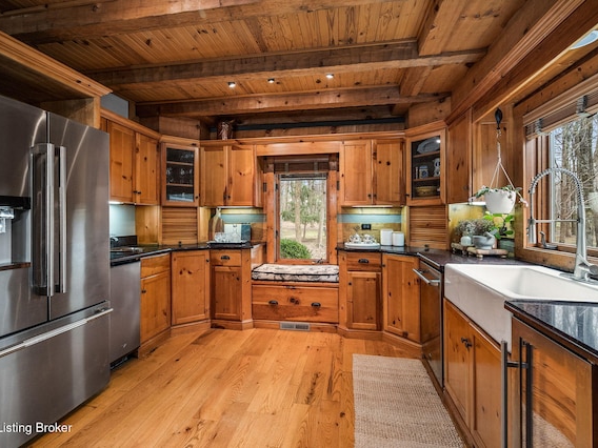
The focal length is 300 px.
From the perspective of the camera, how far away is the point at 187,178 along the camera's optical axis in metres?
3.70

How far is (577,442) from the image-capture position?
0.79m

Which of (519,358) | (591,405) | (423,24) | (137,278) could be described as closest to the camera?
(591,405)

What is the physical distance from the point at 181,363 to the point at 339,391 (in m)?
1.40

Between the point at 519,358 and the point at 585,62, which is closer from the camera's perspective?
the point at 519,358

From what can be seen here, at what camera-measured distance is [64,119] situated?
1807mm

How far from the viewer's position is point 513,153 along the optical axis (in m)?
2.45

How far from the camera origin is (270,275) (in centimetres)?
348

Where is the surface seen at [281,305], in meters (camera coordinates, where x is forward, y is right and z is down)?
(3.46, -0.21, 0.94)

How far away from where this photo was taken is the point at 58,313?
1759 mm

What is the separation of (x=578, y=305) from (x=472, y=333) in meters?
0.56

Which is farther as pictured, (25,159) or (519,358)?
(25,159)

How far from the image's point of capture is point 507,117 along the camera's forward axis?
2.45 meters

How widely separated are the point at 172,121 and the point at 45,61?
75.6 inches

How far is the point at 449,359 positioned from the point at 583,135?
1.62 meters

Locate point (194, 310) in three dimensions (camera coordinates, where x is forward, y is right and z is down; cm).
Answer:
(335, -118, 98)

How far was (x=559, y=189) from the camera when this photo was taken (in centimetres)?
217

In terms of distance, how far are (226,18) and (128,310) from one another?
2.38 m

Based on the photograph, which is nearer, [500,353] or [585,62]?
[500,353]

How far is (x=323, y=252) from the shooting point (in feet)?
13.3

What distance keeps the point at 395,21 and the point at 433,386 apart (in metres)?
2.68

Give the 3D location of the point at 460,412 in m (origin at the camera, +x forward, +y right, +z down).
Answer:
(1.79, 0.94, 1.11)

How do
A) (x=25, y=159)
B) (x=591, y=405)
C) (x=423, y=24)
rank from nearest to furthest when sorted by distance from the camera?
(x=591, y=405) < (x=25, y=159) < (x=423, y=24)
